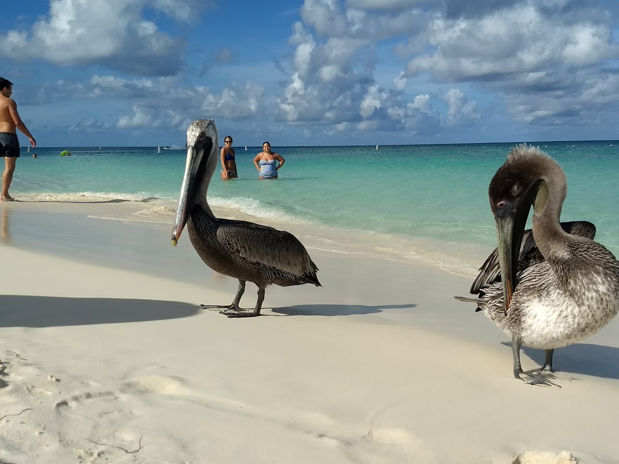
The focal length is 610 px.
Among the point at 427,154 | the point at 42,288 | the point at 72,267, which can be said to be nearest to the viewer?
the point at 42,288

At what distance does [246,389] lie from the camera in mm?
2722

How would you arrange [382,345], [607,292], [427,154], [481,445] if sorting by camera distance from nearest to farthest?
[481,445]
[607,292]
[382,345]
[427,154]

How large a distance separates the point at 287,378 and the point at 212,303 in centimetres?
171

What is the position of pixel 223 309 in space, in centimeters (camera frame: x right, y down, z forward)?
(-60, 54, 429)

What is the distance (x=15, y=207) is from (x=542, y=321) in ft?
32.4

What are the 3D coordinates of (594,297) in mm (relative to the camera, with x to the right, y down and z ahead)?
(1319, 304, 2784)

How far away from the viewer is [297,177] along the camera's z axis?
21208mm

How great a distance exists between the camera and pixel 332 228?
9516 mm

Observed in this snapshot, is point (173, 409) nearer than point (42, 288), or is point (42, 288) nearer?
point (173, 409)

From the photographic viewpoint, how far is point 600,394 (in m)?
2.91

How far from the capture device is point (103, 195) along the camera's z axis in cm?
1459

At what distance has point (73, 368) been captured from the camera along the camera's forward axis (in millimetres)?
2830

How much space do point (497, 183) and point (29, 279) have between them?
354 centimetres

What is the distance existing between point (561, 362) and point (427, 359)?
88 cm

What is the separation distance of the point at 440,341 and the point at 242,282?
153 centimetres

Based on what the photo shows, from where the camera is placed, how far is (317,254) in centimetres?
694

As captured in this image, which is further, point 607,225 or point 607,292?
point 607,225

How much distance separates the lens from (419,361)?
323 centimetres

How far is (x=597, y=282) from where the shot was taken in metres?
2.80

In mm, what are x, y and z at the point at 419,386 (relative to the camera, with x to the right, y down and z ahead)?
(521, 729, 2863)

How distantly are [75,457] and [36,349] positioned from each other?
119 centimetres

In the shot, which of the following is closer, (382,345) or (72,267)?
(382,345)
